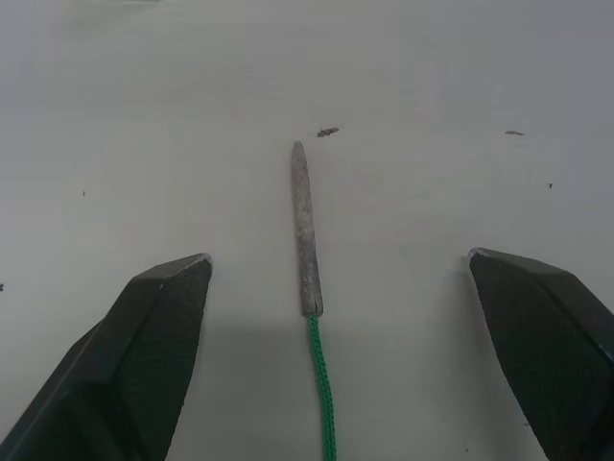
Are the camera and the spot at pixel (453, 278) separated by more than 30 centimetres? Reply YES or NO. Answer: NO
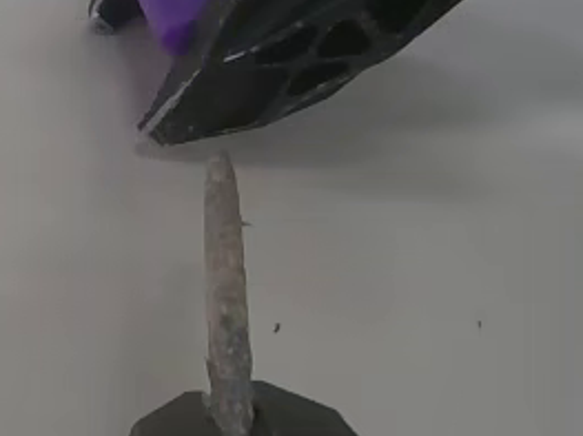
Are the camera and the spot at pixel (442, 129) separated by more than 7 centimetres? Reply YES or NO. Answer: YES
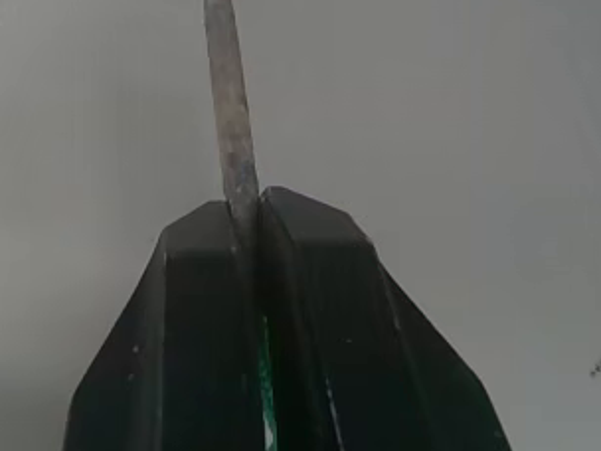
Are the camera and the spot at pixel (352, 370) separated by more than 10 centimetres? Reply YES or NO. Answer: NO
